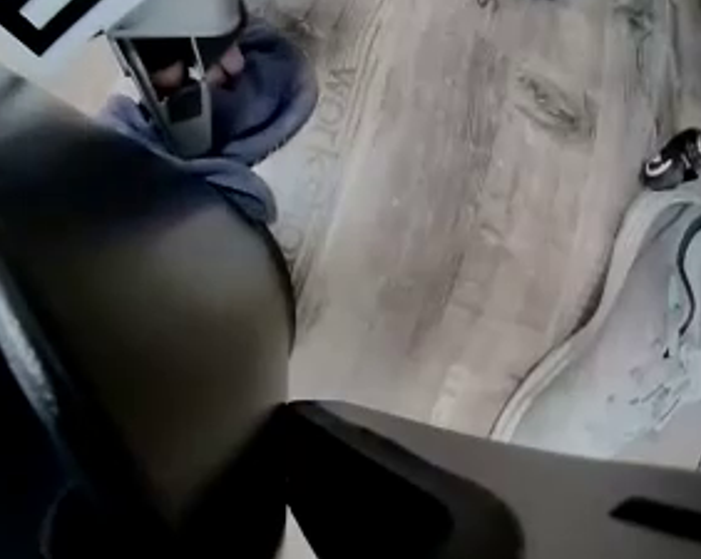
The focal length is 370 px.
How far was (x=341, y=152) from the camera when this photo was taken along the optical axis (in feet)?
0.873

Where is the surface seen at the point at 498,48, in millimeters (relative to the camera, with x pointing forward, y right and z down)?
(274, 131, -184)

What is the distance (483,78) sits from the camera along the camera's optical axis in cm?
27.5

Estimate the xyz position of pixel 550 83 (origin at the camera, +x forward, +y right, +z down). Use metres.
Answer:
(0.284, 0.177, -0.158)

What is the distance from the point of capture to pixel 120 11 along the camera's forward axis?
90mm

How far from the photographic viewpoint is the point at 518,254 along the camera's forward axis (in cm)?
29.8

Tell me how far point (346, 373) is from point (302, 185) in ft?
0.478

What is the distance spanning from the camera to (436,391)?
302 mm

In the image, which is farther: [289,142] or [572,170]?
[572,170]

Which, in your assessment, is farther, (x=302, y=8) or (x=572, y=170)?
(x=572, y=170)

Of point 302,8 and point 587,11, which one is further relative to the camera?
point 587,11

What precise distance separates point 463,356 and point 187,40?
0.936 ft

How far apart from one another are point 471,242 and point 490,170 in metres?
0.058

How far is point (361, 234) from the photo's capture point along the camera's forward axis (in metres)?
0.276

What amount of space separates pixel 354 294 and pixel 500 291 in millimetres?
117

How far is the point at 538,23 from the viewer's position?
276 millimetres

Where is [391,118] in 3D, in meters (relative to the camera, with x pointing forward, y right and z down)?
(0.268, 0.034, -0.120)

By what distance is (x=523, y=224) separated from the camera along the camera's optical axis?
11.63 inches

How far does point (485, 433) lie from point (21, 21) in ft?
1.276

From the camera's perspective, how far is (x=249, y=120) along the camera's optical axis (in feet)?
0.765

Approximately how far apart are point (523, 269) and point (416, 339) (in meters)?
0.102
